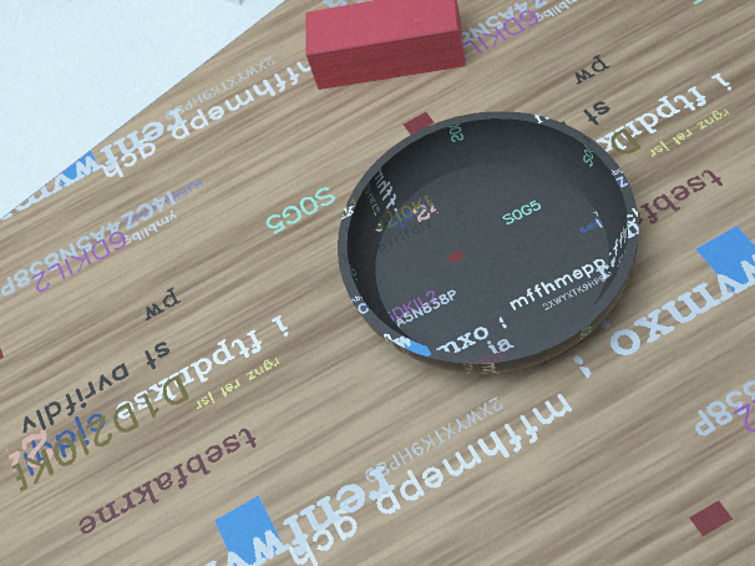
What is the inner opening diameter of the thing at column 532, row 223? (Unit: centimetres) 13
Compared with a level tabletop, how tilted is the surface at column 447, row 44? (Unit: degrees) 90
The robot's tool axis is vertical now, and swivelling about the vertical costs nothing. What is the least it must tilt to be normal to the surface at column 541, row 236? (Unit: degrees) 0
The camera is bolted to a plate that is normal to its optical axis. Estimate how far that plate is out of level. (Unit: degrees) 33
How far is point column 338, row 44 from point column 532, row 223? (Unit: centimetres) 15
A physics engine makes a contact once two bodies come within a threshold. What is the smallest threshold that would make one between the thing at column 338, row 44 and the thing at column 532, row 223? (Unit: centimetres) 6
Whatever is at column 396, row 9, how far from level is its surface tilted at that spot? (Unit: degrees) 0
